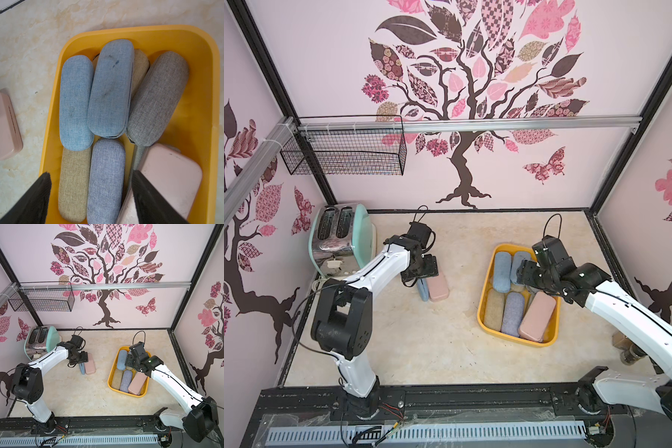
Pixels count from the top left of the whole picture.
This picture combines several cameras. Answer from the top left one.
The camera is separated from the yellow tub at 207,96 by 7.8 in.
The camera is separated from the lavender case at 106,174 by 8.9 in.
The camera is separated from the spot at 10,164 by 11.9 in.
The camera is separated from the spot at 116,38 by 9.3 in.
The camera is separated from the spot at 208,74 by 7.9 in.
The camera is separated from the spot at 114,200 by 8.7 in.
